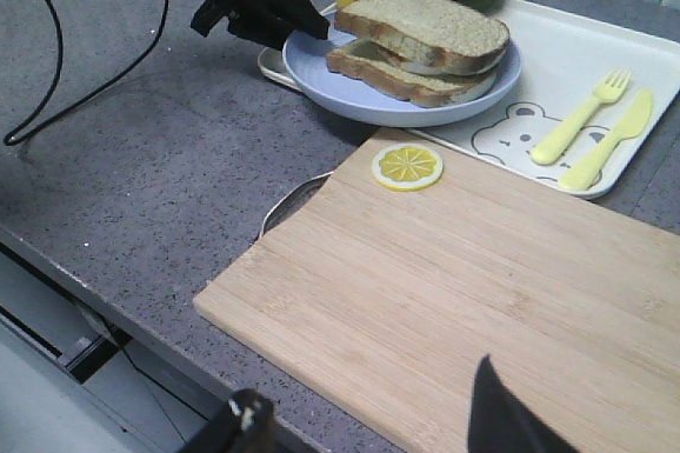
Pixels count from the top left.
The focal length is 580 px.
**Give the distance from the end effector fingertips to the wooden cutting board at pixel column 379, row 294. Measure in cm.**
27.9

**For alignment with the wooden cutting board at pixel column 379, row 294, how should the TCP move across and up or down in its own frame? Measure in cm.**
right: 1.1 and down: 8.4

